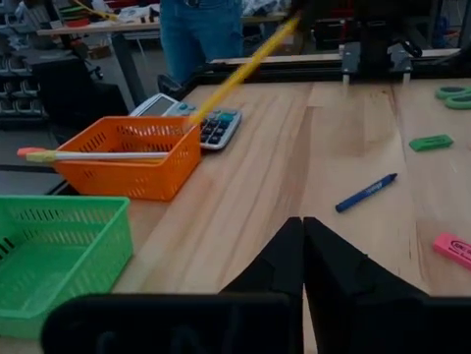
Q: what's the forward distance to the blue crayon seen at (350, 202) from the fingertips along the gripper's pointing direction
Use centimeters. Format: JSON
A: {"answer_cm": 20.0}
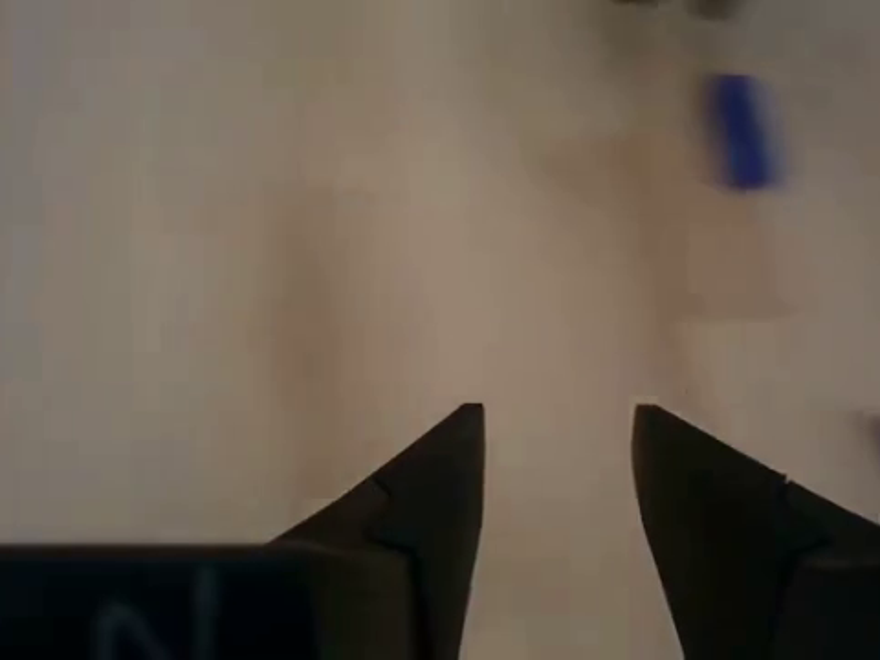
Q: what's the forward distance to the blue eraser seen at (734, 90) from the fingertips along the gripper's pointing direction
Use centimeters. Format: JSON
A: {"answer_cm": 16.8}
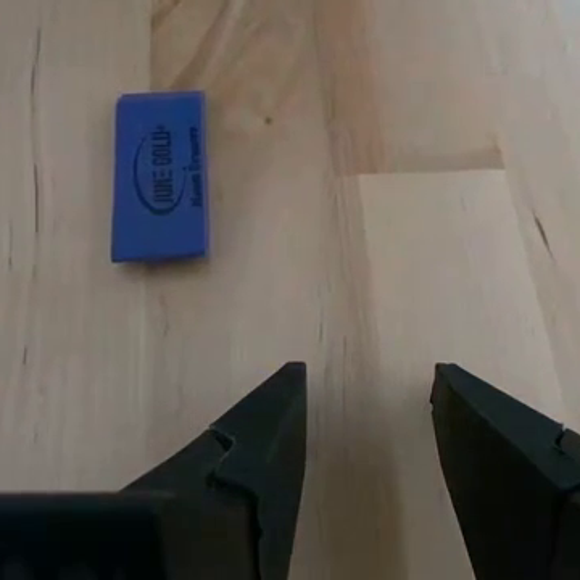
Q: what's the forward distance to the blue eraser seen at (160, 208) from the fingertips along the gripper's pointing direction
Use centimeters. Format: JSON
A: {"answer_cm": 2.2}
